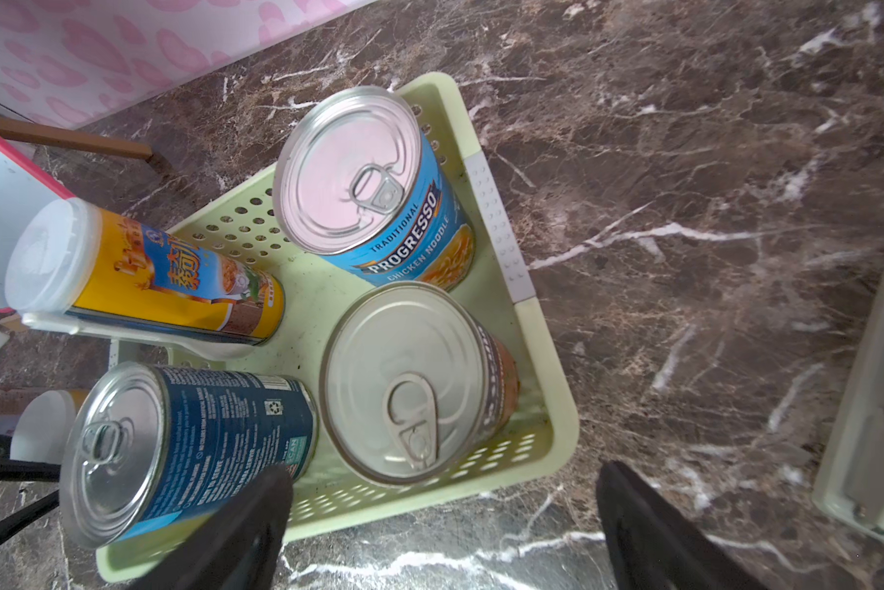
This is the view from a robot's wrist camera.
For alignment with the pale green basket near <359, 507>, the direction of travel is left.
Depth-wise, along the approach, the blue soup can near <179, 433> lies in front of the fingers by 6.0 cm.
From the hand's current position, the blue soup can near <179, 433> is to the left.
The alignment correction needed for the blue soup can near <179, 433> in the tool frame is 13.7 cm left and 4.9 cm down.
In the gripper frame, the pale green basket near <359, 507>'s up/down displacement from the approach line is 6.7 cm down.
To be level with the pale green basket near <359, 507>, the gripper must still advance 3.6 cm.
